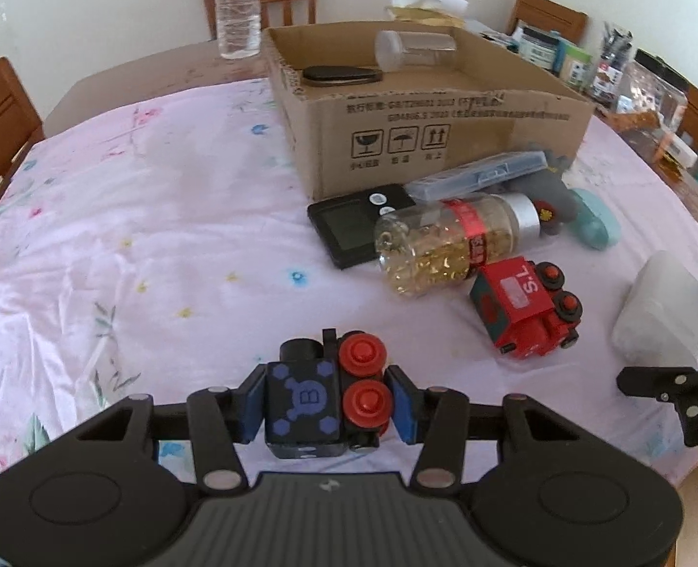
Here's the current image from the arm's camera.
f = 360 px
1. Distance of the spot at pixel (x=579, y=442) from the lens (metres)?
The camera is 0.064 m from the spot at pixel (x=579, y=442).
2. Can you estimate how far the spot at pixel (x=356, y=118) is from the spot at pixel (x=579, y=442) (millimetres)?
roughly 188 mm
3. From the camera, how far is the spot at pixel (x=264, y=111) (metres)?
Around 0.319 m.
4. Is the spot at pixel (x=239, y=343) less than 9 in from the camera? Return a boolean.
true
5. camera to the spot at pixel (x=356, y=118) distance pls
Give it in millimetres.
It's about 192 mm away.
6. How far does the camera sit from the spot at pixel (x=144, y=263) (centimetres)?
About 19.5 cm.
